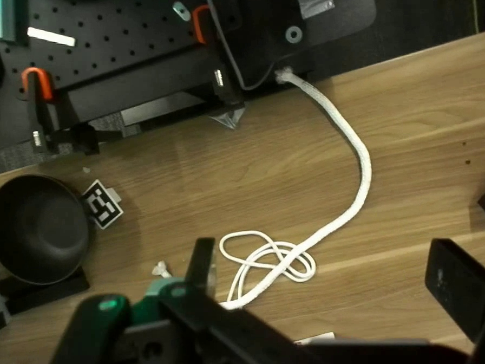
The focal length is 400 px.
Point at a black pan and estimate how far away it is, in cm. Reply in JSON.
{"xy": [38, 231], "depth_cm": 66.6}
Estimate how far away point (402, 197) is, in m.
0.61
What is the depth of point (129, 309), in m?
0.11
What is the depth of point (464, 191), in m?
0.60
